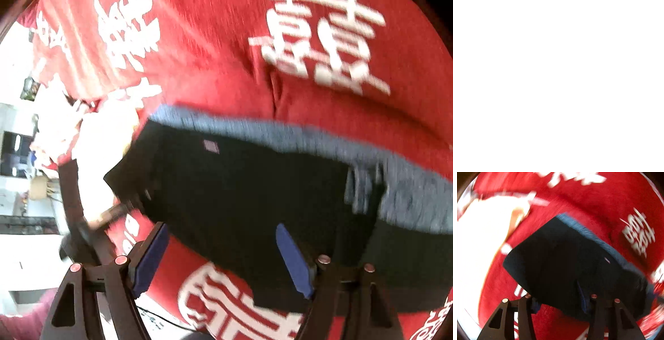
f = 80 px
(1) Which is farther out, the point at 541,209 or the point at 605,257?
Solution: The more distant is the point at 541,209.
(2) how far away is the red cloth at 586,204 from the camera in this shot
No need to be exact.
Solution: It's about 17 cm away.
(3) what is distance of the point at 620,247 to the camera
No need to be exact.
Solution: I'd say 23 cm.
